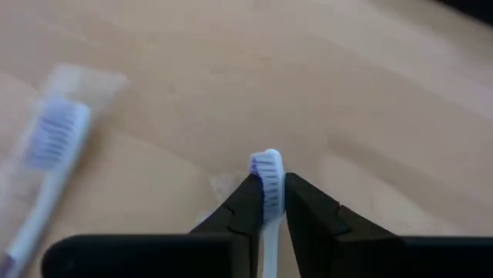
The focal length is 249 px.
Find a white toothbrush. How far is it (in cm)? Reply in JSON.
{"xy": [267, 174], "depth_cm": 10.3}
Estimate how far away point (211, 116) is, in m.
0.126
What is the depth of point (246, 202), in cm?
7.5
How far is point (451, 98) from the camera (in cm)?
14.6
